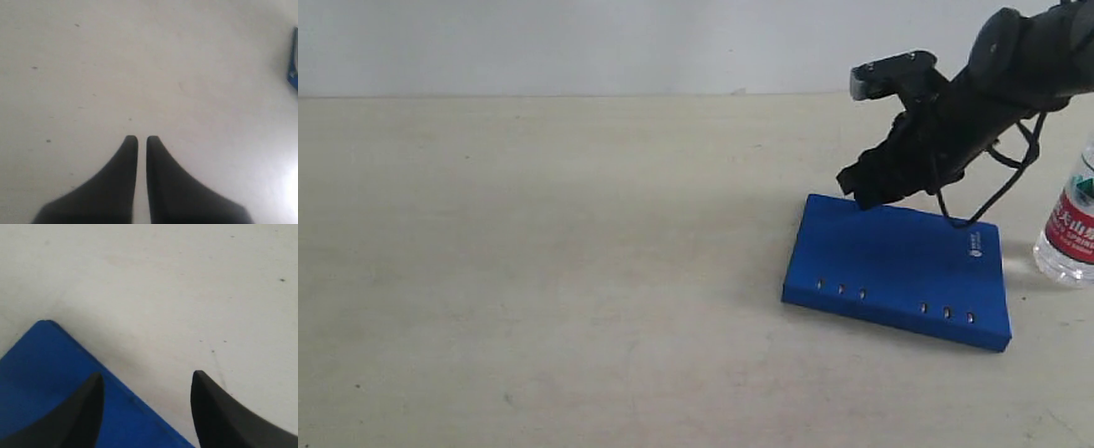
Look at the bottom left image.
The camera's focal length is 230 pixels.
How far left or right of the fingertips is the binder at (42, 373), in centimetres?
Left 6.2 centimetres.

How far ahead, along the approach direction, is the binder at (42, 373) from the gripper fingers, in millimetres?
17 millimetres.

